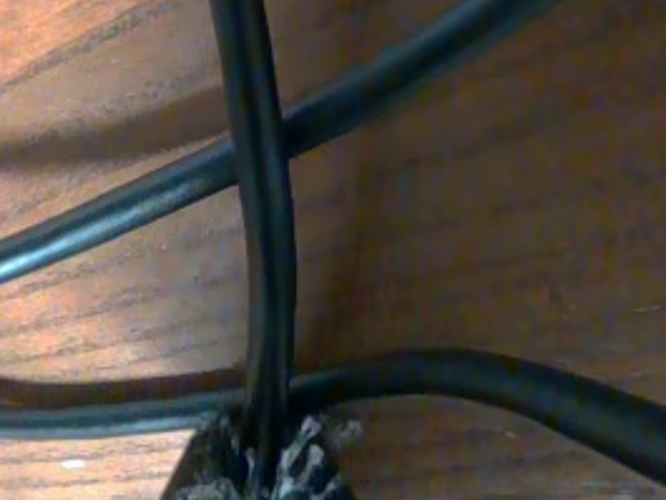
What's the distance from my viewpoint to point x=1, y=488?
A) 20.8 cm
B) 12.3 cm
B

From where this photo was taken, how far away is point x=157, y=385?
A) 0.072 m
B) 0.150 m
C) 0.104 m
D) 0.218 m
C

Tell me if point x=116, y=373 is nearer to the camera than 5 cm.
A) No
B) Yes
A

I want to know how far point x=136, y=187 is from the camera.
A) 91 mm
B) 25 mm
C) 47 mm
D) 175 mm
A

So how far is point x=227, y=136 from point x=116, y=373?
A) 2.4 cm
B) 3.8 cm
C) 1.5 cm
B

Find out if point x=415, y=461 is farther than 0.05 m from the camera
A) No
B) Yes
B

